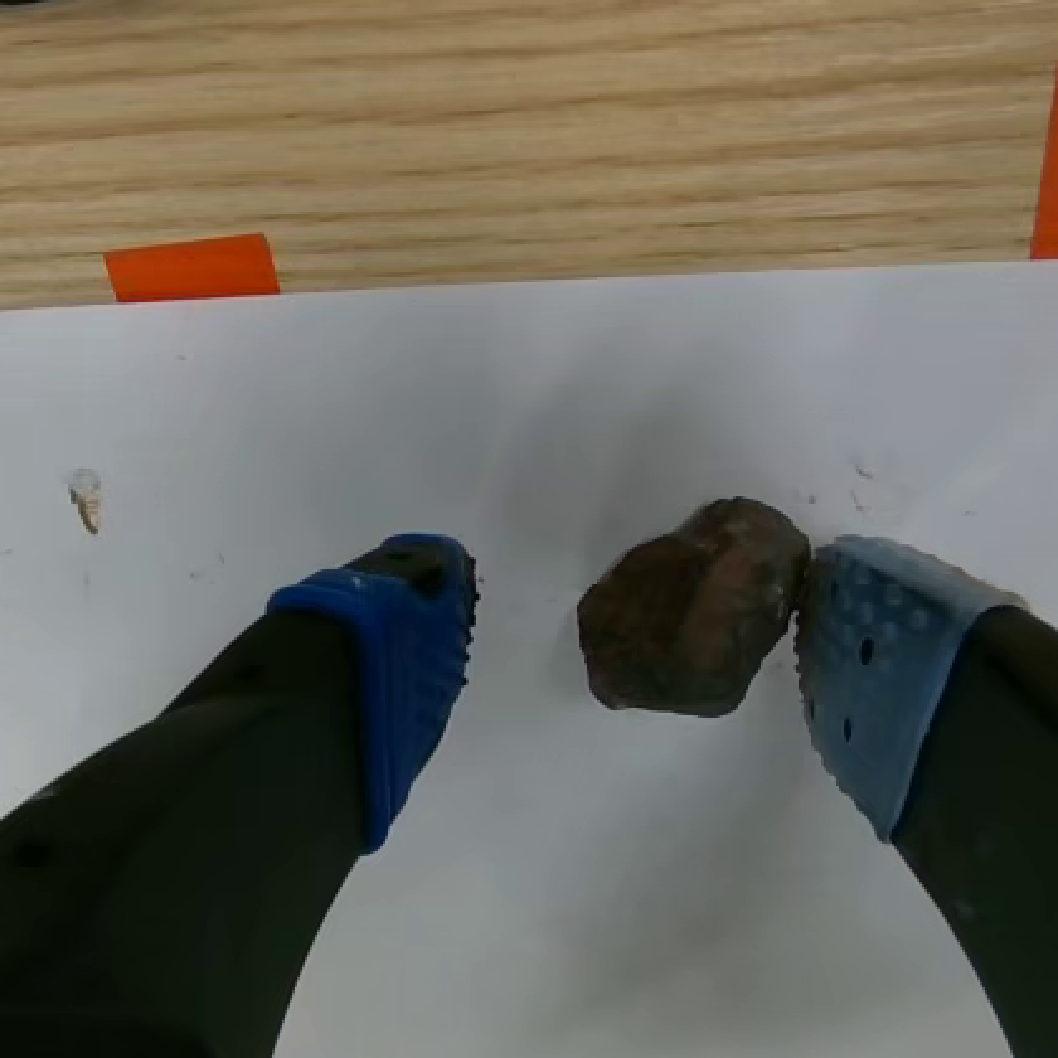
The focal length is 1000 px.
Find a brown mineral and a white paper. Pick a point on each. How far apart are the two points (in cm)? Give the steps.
Brown mineral: pixel (693, 608), depth ≈ 11.8 cm
White paper: pixel (719, 369), depth ≈ 11.7 cm
Gap across the image ≈ 2.8 cm
Depth gap = 11.8 − 11.7 = 0.1 cm
Straight-line distance = √(gap across the image² + depth gap²) = √(2.8² + 0.1²) = 2.8 cm
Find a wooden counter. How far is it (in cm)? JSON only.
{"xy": [467, 117], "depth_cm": 10.7}
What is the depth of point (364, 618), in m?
0.108
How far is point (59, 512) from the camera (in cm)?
13.5
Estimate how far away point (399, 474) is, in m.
0.128
